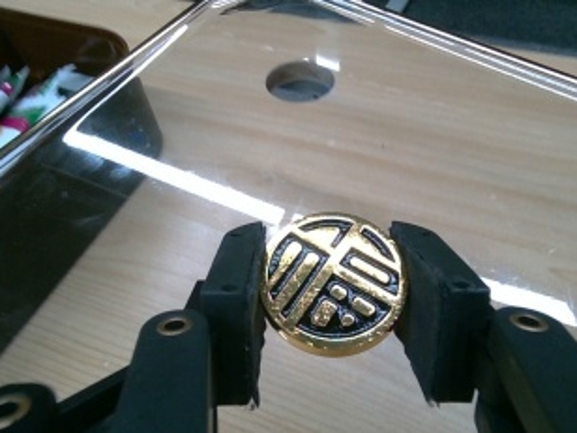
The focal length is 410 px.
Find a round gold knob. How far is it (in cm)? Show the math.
Location: (334, 289)
Opposite edges: (333, 214), (333, 355)
Size in the image = 355 - 214 = 141 px
Actual size: about 3.2 cm
Distance from the camera = focal length * actual size / size in the image = 410 * 3.2 / 141 = 9.3 cm
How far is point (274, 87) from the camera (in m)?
0.296
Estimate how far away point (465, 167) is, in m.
0.240
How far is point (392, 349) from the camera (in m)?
0.181
